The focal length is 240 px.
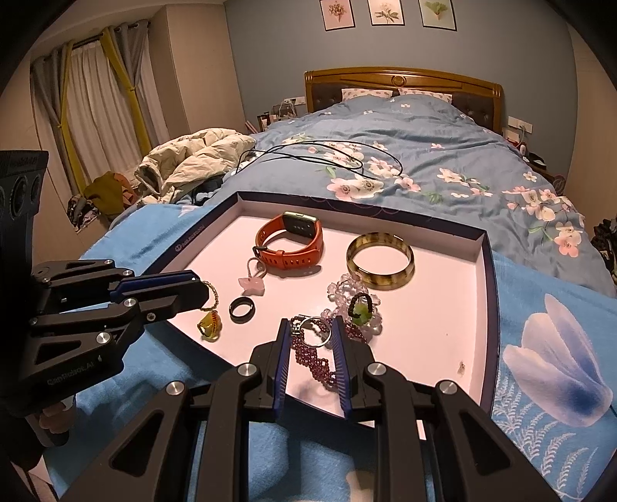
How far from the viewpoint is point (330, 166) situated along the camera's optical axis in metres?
0.537

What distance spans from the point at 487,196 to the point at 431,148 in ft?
1.460

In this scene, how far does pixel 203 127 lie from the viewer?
201.5 centimetres

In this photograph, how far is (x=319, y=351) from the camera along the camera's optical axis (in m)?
0.156

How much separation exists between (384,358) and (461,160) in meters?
0.900

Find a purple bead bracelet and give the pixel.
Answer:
(312, 353)

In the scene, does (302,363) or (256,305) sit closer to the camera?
(302,363)

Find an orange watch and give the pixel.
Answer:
[293,247]

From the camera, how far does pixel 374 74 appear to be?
148.9 cm

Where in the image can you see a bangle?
(379, 260)

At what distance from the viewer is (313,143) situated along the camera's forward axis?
0.656 metres

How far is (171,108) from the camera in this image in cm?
175.9

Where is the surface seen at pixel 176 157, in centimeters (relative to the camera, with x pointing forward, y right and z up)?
(70.9, -49.5, 40.7)

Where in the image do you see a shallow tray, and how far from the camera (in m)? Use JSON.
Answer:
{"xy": [486, 278], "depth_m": 0.154}

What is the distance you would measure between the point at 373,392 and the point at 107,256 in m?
0.435

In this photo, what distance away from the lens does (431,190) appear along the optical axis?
539 millimetres

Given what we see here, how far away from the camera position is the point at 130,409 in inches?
4.90

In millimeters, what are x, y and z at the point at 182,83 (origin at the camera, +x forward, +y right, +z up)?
(1553, -1262, 1814)

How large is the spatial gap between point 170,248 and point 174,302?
0.464 ft

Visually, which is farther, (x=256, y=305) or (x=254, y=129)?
(x=254, y=129)

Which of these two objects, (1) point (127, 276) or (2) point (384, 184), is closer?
(1) point (127, 276)
